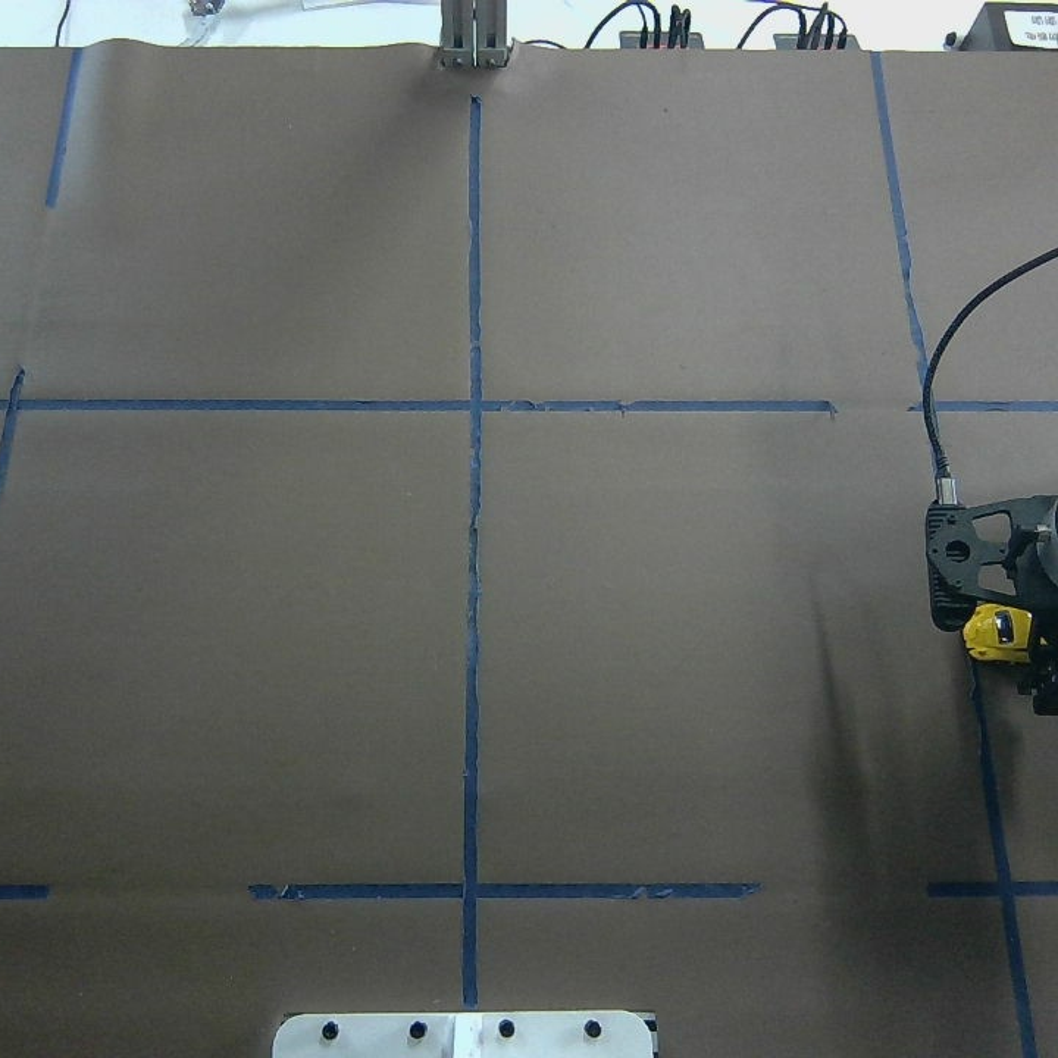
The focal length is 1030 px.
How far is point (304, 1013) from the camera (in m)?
0.72
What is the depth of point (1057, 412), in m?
0.90
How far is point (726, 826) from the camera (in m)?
0.78
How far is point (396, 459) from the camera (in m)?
0.88
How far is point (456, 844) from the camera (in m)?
0.77
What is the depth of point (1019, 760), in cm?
79.1
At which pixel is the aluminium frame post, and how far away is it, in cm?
(475, 33), 99.1 cm
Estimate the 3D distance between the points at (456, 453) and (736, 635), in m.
0.28
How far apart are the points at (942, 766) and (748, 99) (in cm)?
66.1
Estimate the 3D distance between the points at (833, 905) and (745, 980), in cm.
8.6
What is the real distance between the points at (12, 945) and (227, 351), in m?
0.50
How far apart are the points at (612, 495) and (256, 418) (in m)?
0.32
